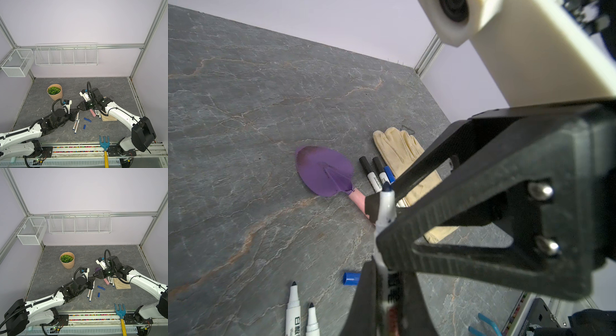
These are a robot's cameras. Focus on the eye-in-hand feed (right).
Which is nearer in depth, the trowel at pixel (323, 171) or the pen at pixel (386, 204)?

The pen.

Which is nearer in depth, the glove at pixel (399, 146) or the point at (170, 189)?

The point at (170, 189).

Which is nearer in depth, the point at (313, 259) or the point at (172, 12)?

The point at (313, 259).

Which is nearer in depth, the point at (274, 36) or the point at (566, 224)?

The point at (566, 224).

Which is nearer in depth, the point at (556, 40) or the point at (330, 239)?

The point at (556, 40).

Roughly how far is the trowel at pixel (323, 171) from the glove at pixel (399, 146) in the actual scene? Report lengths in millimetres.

192 mm.

